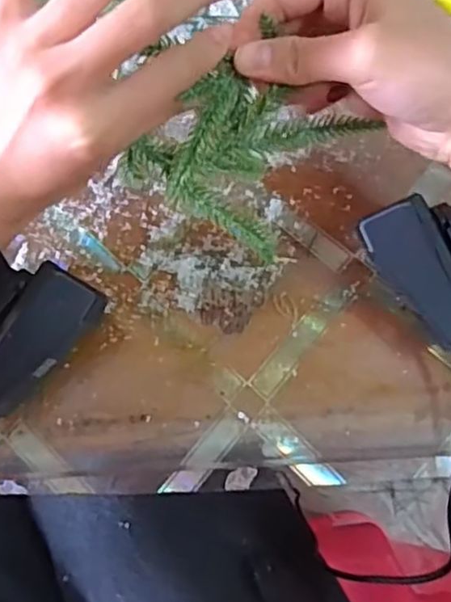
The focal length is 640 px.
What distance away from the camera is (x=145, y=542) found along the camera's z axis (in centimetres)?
35.2

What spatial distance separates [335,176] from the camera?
328 millimetres

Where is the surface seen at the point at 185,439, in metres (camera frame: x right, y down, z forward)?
(-0.019, 0.063, 0.296)

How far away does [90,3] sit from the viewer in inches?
7.94

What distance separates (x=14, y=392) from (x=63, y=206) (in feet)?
0.331

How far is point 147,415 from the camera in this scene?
29.6 cm

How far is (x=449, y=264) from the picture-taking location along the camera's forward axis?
0.870 feet

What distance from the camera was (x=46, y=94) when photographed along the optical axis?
21.3cm

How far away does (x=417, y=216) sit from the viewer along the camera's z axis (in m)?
0.266

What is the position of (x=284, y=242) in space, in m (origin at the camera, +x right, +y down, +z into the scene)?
(0.029, -0.029, 0.316)

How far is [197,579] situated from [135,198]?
20.5cm

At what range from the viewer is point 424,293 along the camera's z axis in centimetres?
27.2

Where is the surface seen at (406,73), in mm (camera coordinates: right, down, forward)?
(65, -83, 230)

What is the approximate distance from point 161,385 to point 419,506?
580 mm

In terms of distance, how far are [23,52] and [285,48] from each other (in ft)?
0.330

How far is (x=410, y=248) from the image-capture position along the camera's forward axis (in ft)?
0.887

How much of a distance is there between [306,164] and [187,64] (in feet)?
0.375
